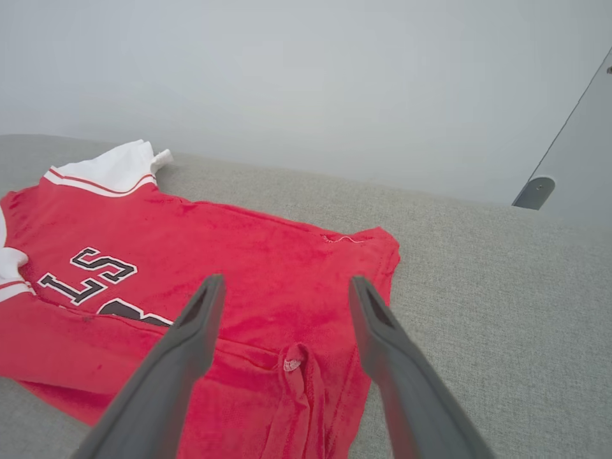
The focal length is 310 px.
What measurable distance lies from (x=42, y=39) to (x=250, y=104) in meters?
0.438

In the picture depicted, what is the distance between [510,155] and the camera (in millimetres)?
504

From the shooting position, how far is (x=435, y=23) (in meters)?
0.404

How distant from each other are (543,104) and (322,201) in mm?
339

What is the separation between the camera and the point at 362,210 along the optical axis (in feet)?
1.178

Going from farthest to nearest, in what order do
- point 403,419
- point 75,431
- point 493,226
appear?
point 493,226, point 75,431, point 403,419

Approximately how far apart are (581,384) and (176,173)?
0.450 metres

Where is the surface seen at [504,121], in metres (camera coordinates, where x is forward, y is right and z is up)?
(0.469, 0.286, 0.156)

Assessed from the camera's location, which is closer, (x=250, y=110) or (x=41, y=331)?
(x=41, y=331)

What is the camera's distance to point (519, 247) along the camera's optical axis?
332mm

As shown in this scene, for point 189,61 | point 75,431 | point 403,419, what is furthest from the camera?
point 189,61

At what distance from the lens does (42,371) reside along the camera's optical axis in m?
0.223

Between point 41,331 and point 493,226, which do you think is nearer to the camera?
point 41,331

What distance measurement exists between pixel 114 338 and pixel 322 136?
0.450 m

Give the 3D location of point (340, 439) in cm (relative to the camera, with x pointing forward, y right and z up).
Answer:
(20.9, 2.3, -13.9)

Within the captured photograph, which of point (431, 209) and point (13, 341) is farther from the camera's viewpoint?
point (431, 209)

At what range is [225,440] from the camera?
0.664 ft

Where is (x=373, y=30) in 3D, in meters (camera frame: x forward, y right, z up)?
(0.426, 0.091, 0.269)

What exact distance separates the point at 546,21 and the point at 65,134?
95.5cm

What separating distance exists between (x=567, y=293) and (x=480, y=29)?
323 mm

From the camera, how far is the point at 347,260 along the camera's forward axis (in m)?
0.292

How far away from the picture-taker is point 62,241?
1.024ft

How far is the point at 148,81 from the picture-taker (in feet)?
1.854
